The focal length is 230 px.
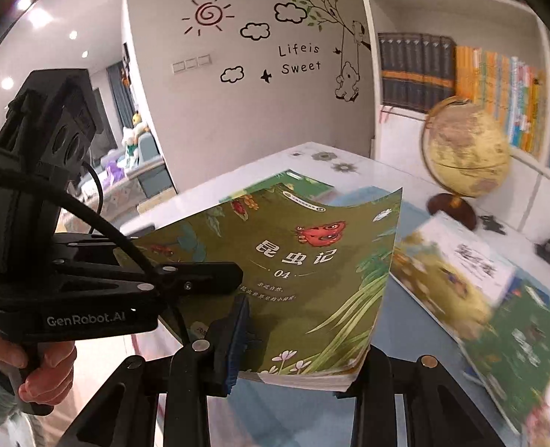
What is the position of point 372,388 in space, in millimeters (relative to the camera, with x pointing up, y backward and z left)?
(-50, -52, -30)

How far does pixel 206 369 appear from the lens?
68mm

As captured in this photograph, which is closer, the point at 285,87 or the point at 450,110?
the point at 450,110

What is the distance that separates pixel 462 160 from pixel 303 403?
0.428m

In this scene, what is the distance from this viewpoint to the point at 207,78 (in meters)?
1.246

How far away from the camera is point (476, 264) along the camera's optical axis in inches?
10.69

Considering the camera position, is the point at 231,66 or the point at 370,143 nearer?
the point at 231,66

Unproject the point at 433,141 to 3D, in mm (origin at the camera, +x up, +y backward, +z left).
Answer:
(156, -327, -283)

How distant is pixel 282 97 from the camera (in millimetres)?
1608

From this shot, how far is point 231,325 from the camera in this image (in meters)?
0.088

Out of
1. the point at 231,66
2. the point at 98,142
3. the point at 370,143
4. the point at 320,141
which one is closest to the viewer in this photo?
the point at 231,66

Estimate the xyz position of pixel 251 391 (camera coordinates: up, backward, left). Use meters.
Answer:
(-0.188, -0.209, 0.028)

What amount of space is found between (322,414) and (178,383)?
0.681 ft

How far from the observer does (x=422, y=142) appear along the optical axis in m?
0.364

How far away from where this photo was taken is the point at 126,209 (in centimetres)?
141.9

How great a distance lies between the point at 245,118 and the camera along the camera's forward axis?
5.023ft

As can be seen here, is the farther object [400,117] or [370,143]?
[370,143]

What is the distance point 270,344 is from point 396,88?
2.213 feet

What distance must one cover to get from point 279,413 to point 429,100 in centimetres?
69.7

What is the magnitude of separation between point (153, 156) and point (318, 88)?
4.806ft

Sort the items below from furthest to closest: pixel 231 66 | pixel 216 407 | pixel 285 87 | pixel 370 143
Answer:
pixel 370 143
pixel 285 87
pixel 231 66
pixel 216 407

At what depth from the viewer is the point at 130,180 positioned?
135.9 cm

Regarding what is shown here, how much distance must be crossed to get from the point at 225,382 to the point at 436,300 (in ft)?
1.011
